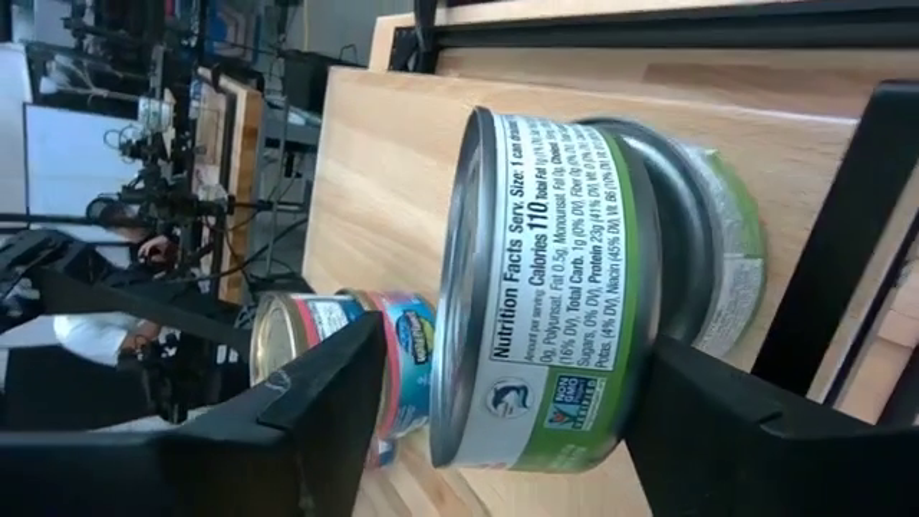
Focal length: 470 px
To face the squat round tin at column 547, row 309 head-on, the hand should translate 1 cm to the right and 2 cm up.
The squat round tin at column 547, row 309 sits 8 cm from the camera.
